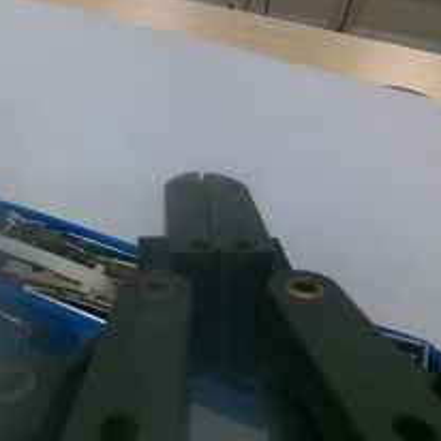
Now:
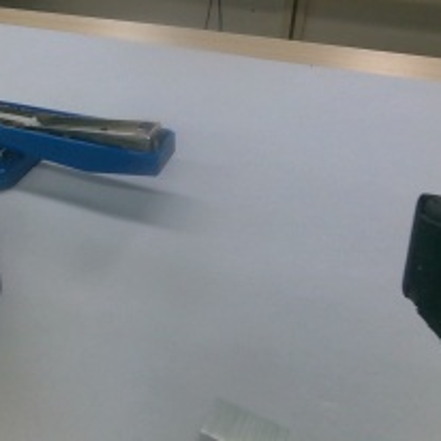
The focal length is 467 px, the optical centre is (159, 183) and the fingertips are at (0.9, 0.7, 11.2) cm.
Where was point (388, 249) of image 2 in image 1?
out of view
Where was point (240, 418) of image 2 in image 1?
out of view
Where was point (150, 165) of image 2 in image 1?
out of view
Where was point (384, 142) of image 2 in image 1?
out of view
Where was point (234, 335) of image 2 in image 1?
out of view
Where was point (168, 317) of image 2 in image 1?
out of view
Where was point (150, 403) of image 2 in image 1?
out of view
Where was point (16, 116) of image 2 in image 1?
[58, 259]
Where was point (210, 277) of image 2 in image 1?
out of view
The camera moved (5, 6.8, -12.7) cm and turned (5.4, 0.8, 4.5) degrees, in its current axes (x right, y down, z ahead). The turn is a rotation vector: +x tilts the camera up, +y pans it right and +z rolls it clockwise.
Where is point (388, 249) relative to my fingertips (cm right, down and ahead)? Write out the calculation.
Match in image 1: out of view, so can't triangulate
Depth by eye ≈ 20.4 cm
Right of the camera = (x − centre x) × depth ÷ focal length = (388 − 159) × 20.4 ÷ 467 = 10.0 cm
Down from the camera = (y − centre y) × depth ÷ focal length = (249 − 183) × 20.4 ÷ 467 = 2.9 cm
Offset = (right, down, depth) − fingertips = (10.0, 2.9, 20.4) − (0.9, 0.7, 11.2) = (9.1, 2.2, 9.2) cm
Between the fingers? no
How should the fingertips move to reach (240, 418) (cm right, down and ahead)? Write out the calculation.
Match in image 1: out of view, so can't triangulate
Depth by eye ≈ 14.5 cm
Right of the camera = (x − centre x) × depth ÷ focal length = (240 − 159) × 14.5 ÷ 467 = 2.5 cm
Down from the camera = (y − centre y) × depth ÷ focal length = (418 − 183) × 14.5 ÷ 467 = 7.3 cm
Offset = (right, down, depth) − fingertips = (2.5, 7.3, 14.5) − (0.9, 0.7, 11.2) = (1.6, 6.6, 3.3) cm
Between the fingers? no
